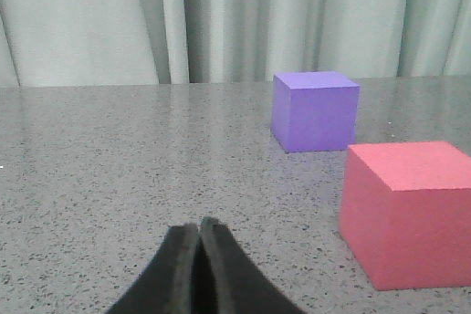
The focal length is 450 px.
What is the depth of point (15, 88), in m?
0.628
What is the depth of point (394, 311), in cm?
21.8
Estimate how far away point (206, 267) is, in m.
0.100
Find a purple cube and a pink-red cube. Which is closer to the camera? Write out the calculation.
Purple cube: at (315, 102), depth ≈ 38.6 cm
Pink-red cube: at (413, 218), depth ≈ 21.7 cm
Comparison: 21.7 < 38.6
Answer: pink-red cube
